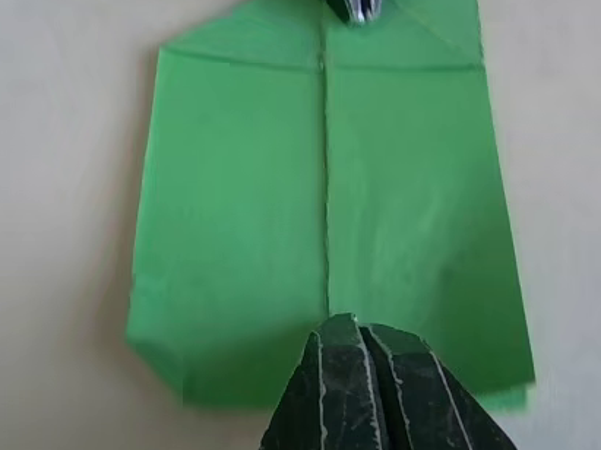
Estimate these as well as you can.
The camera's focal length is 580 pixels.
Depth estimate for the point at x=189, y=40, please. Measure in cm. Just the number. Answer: 13.3
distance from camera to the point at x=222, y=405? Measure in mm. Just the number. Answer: 103
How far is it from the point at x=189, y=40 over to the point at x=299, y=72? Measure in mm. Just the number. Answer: 27
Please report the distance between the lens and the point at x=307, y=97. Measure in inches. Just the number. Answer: 4.9
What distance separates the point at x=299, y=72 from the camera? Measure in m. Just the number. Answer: 0.128
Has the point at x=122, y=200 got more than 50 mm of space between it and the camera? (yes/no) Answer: yes
